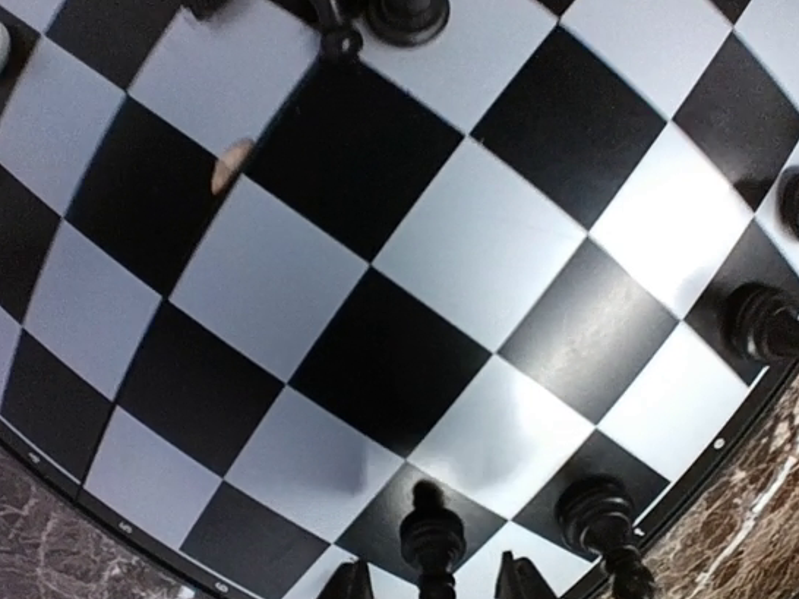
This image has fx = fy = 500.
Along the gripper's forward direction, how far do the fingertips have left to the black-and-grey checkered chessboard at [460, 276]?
3 cm
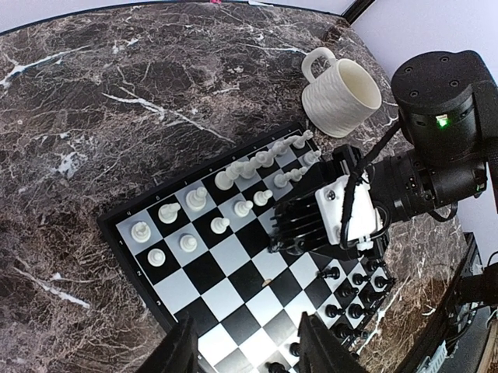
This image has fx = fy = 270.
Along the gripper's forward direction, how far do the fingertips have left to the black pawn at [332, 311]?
13 cm
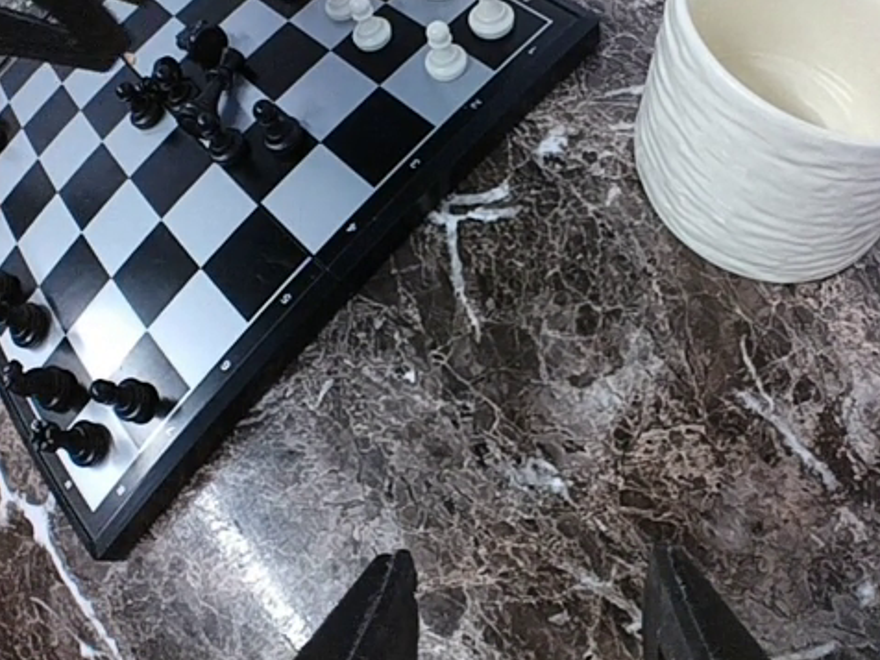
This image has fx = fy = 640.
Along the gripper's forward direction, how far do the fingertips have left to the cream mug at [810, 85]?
15 cm
